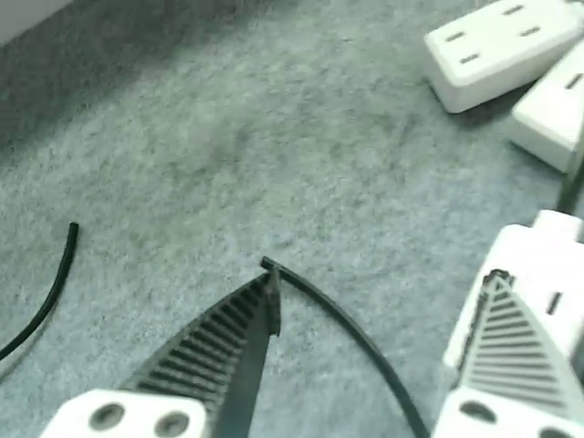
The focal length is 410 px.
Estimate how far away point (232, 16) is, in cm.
23.5
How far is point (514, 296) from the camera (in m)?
0.11
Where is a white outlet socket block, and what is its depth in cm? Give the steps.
Position in the image: (546, 118)
Opposite edges: (534, 154), (570, 50)
Size in pixels = √((570 − 534)² + (154 − 50)²) = 110 px
Actual size ≈ 3.6 cm
Depth = focal length × actual size / size in pixels = 410 × 3.6 / 110 = 13.4 cm
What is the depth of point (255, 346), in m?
0.11
